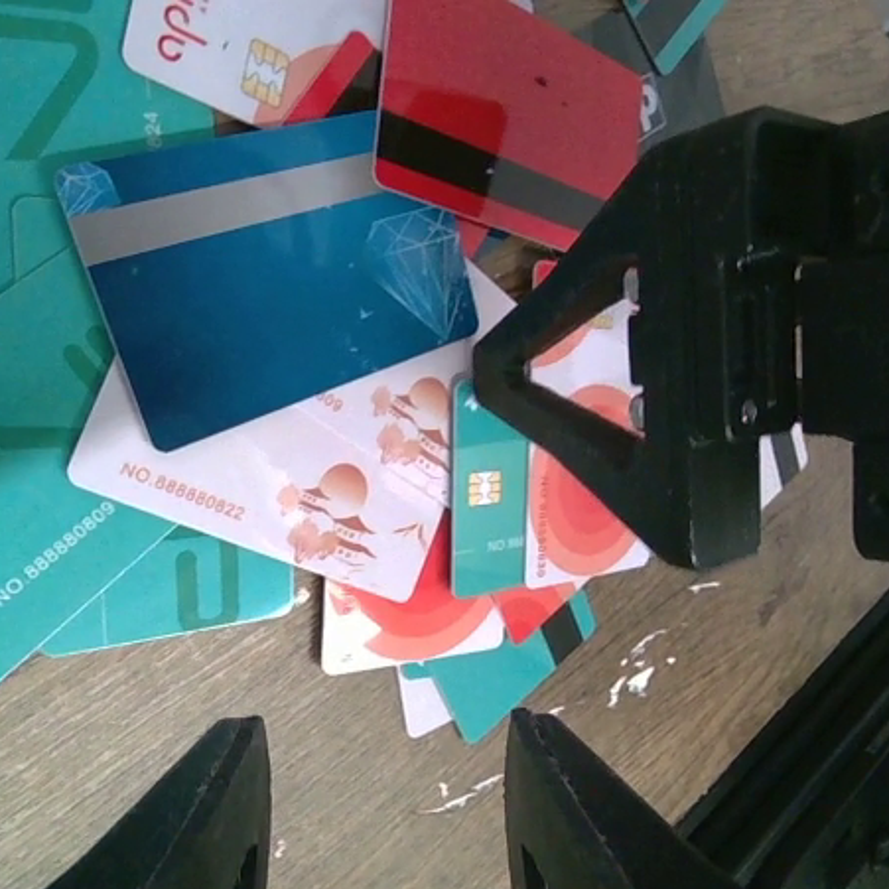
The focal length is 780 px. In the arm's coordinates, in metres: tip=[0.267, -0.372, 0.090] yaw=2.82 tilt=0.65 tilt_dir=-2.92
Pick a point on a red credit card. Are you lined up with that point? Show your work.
Red credit card: pixel (509, 129)
Spot straight below the gripper: (181, 610)
Error right in the picture ≈ 0.083 m
Error up in the picture ≈ 0.108 m
Picture right, in the arm's axes = (cos(yaw), sin(yaw)) = (cos(2.82), sin(2.82)) = (-0.949, 0.316)
Picture up, in the arm's axes = (-sin(yaw), cos(yaw)) = (-0.316, -0.949)
Move = error right * picture right + error up * picture up = 0.083 * (-0.949, 0.316) + 0.108 * (-0.316, -0.949) = (-0.113, -0.076) m
New position = tip + move = (0.267, -0.372) + (-0.113, -0.076) = (0.154, -0.448) m
Distance to move = sqrt((-0.113)^2 + (-0.076)^2) = 0.136 m
Lined up (within 0.02 m)? 0.136 >= 0.02, so no
